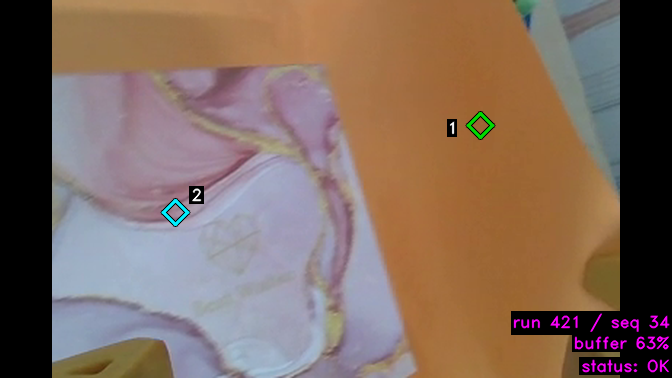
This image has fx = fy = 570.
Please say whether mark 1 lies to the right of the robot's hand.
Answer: yep
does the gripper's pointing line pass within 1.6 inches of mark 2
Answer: nope
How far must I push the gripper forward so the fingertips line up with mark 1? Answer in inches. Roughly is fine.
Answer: 8 inches
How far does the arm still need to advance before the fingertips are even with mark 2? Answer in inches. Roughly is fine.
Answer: 4 inches
